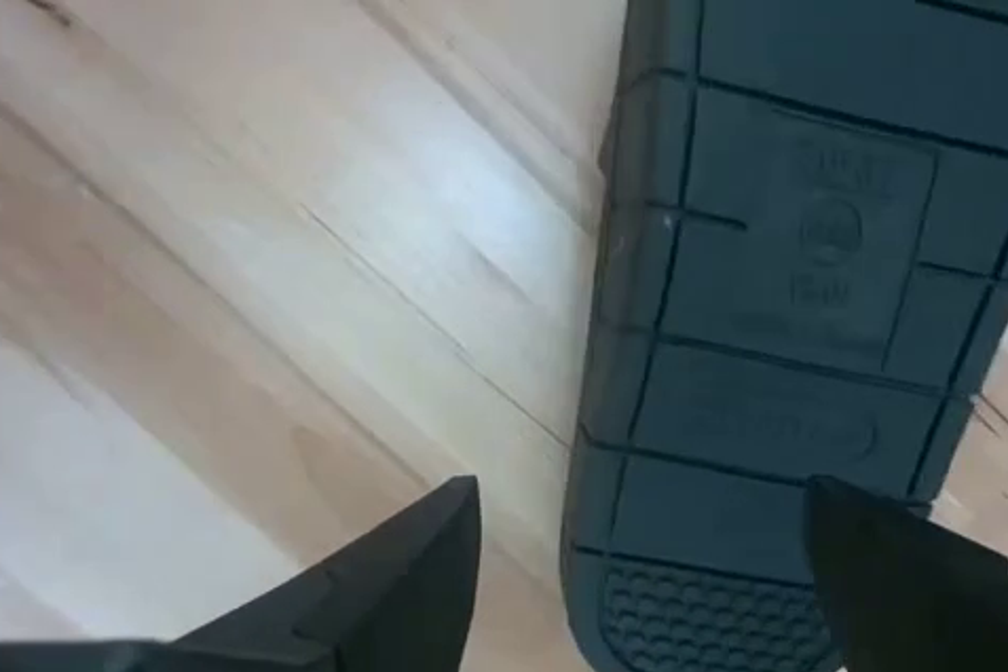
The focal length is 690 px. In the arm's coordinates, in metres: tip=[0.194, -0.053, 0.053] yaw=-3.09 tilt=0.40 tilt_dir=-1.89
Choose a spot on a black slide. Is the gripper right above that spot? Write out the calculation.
Black slide: at (846, 140)
Where the gripper would land: (605, 473)
Gap right in the image ≈ 0.043 m
Gap up in the image ≈ 0.065 m
Image right, in the arm's axes = (cos(yaw), sin(yaw)) = (cos(-3.09), sin(-3.09)) = (-0.999, -0.052)
Image up, in the arm's axes = (-sin(yaw), cos(yaw)) = (0.052, -0.999)
Move = gap right · image right + gap up · image up = 0.043 · (-0.999, -0.052) + 0.065 · (0.052, -0.999) = (-0.040, -0.067) m
New position = tip + move = (0.194, -0.053) + (-0.040, -0.067) = (0.154, -0.120) m
Length of the move = √((-0.040)² + (-0.067)²) = 0.078 m
Lined up (within 0.02 m)? 0.078 ≥ 0.02, so no
